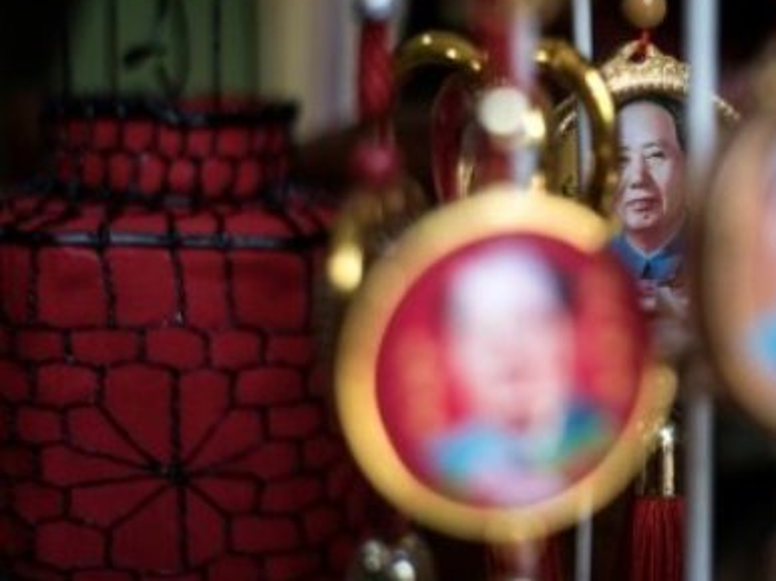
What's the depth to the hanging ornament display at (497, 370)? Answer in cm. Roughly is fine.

45 centimeters.

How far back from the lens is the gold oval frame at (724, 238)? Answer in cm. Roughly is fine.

45 centimeters.

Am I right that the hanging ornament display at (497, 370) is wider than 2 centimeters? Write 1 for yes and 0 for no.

1

